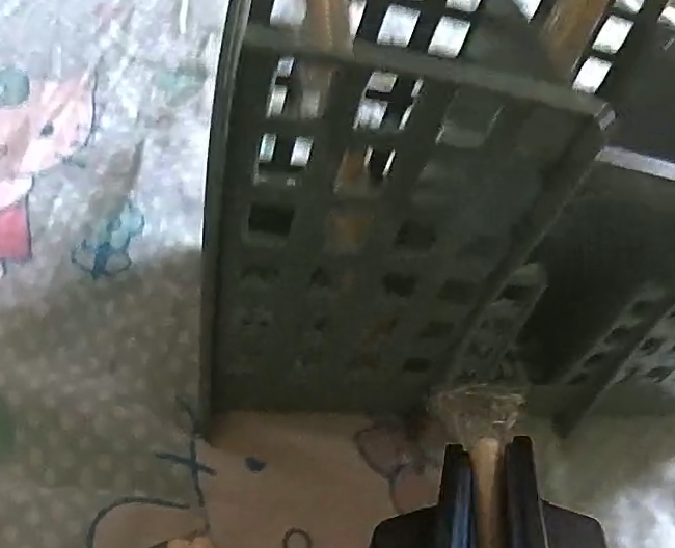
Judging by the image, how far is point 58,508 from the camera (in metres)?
0.13

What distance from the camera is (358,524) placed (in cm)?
14.8

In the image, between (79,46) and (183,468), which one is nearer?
(183,468)

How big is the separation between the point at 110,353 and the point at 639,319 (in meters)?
0.14

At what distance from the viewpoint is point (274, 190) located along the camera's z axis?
0.11 metres

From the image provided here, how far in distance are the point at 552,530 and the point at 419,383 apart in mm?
78

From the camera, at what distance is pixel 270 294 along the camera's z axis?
0.13 m

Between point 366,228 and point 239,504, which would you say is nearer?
point 366,228

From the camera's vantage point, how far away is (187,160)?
217 millimetres

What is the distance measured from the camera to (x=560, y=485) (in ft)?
0.55

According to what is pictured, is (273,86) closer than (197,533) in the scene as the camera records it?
Yes

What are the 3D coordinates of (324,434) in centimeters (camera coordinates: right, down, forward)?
(-0.4, 4.1, 16.2)

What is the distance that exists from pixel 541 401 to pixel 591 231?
0.07m

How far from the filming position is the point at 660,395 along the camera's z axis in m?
0.18

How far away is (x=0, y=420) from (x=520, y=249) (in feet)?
0.43

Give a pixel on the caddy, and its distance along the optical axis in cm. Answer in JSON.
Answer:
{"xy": [416, 195], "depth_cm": 11.1}

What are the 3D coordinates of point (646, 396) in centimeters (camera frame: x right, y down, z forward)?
(9.5, 3.8, 17.9)

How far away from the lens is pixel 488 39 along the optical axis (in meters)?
0.14
